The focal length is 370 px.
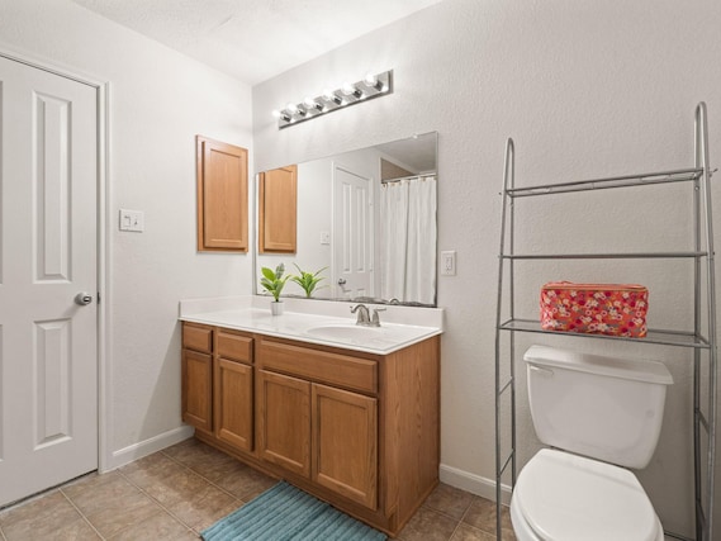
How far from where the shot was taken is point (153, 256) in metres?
2.18

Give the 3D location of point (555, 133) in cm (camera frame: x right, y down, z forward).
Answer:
(83, -58, 154)

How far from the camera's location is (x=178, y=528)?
155 centimetres

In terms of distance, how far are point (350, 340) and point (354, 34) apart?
67.7 inches

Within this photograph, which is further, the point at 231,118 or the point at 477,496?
the point at 231,118

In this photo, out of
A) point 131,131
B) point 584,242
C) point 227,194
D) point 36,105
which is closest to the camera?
point 584,242

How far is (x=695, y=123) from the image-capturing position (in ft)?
4.16

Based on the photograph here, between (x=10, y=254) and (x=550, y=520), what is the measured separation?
91.1 inches

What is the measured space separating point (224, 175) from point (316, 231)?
77cm

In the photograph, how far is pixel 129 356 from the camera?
6.82ft

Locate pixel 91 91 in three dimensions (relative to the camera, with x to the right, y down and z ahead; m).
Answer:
(-1.37, -0.92, 1.93)

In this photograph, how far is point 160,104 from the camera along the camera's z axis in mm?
2198

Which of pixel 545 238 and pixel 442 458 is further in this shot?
pixel 442 458

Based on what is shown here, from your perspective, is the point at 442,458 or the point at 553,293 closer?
the point at 553,293

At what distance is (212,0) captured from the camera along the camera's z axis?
183cm

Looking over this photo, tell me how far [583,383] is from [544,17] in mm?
1520

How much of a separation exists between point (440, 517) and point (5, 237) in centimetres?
228

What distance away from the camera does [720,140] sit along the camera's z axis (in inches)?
48.8

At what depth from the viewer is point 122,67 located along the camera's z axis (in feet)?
6.68

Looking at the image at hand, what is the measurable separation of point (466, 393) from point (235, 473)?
1281 mm

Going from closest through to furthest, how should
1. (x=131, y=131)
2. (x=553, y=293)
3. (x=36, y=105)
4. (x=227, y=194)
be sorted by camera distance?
(x=553, y=293), (x=36, y=105), (x=131, y=131), (x=227, y=194)

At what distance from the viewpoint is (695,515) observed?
129 cm

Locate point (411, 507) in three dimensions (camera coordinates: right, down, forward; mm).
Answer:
(223, 1032, 1599)
